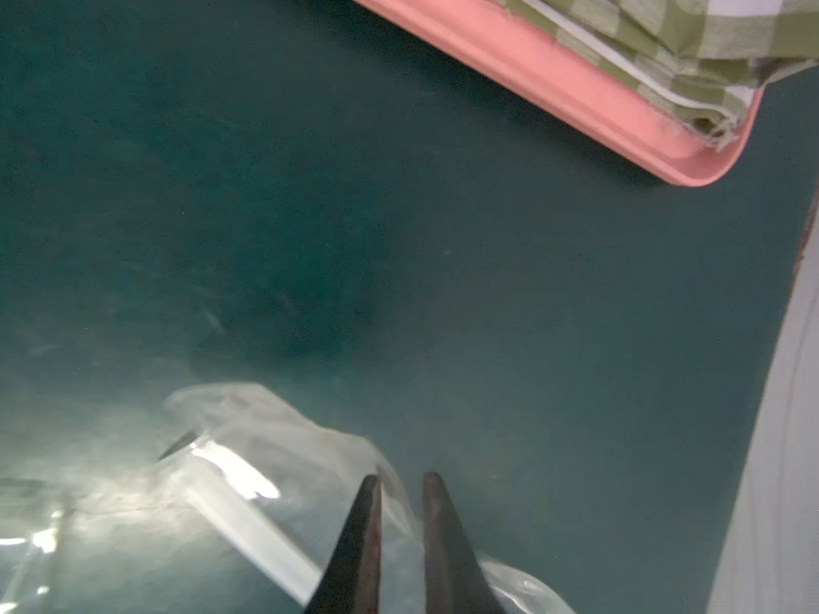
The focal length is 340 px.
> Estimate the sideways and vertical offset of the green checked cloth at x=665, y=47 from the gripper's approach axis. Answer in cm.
11.3 centimetres right; 11.2 centimetres up
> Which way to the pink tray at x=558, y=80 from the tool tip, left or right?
right
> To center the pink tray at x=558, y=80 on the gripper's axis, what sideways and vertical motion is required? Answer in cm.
6.1 centimetres right; 9.9 centimetres up
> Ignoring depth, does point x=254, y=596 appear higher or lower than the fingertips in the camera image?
lower
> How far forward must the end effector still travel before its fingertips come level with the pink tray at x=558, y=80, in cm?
9.5 centimetres
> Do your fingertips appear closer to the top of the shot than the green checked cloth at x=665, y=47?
no
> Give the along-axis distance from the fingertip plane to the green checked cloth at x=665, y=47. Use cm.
11.5 centimetres
